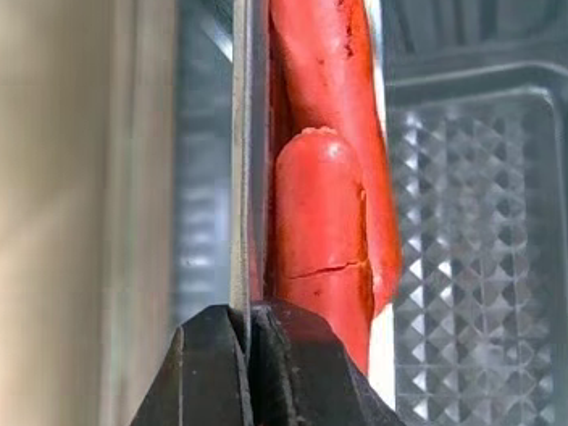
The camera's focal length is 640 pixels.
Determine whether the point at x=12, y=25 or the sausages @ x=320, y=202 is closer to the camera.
the sausages @ x=320, y=202

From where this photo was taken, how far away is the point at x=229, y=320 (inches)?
~3.5 inches

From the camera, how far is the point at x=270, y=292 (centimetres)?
~10.4 centimetres

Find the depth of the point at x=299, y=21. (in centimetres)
~11.7 centimetres

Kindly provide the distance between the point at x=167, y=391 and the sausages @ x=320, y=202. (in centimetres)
~4.5 centimetres

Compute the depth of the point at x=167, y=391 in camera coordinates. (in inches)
~2.8 inches

